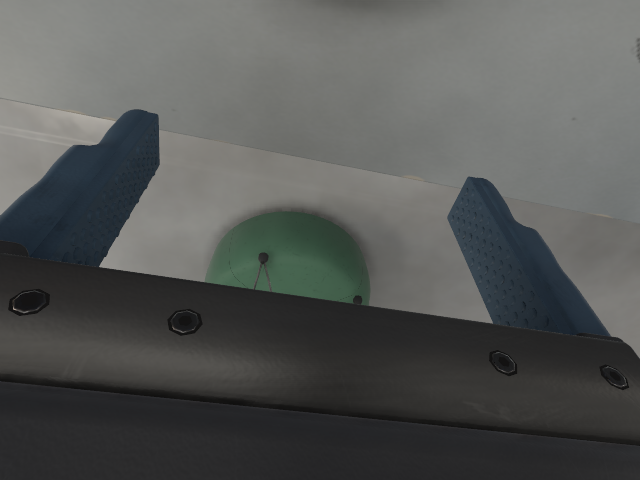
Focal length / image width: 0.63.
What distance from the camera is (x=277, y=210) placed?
1.27 meters

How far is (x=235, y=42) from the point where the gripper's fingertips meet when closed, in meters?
0.19

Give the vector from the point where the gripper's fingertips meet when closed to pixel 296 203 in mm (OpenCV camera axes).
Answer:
(-71, -86, 1106)

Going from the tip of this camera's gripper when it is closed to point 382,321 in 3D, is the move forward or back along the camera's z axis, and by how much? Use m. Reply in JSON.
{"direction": "back", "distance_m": 0.083}

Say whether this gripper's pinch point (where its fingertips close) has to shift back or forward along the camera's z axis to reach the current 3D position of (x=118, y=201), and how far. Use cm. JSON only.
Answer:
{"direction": "back", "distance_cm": 3.9}

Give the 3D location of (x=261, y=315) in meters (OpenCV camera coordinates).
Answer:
(-0.009, 0.012, 0.063)

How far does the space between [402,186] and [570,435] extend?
1.20 metres

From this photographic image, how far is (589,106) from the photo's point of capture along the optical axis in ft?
1.06

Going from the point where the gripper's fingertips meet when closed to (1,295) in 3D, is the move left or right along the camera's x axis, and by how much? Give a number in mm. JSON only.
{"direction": "left", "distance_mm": 42}

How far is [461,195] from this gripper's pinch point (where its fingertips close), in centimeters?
5.6

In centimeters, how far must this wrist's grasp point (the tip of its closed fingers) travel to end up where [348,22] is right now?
18.4

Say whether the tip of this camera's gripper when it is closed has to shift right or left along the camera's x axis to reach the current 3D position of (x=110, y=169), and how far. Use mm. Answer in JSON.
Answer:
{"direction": "left", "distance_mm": 53}

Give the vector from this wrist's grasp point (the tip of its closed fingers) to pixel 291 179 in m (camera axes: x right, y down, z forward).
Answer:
(-0.083, -0.152, 1.055)

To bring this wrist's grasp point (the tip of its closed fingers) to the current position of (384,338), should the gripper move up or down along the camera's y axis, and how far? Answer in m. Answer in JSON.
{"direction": "down", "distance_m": 0.041}

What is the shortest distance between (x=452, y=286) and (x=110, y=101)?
1362 millimetres

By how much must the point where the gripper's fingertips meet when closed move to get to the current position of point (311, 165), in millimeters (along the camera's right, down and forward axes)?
(-23, -189, 1028)

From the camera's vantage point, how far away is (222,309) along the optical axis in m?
0.06

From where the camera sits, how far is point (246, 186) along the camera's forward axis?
1.22 m

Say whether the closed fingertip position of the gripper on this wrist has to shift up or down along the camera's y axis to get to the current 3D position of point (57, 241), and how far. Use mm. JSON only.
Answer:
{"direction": "down", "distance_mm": 26}

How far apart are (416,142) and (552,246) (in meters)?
1.26
